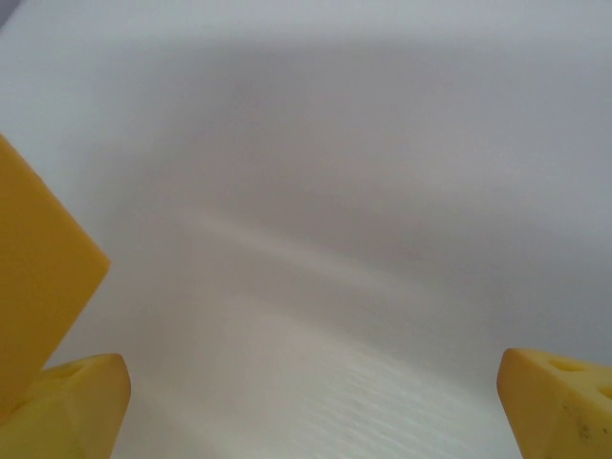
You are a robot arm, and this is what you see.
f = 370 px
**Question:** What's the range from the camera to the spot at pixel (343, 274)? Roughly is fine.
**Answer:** Somewhere near 22 centimeters.

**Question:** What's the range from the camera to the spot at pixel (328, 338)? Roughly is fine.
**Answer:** Somewhere near 21 centimeters.

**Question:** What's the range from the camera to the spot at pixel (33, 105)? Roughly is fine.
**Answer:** Somewhere near 39 centimeters.

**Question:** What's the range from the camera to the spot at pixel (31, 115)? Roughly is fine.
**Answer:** Somewhere near 39 centimeters.

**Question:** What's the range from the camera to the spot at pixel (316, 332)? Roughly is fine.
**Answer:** Somewhere near 21 centimeters.

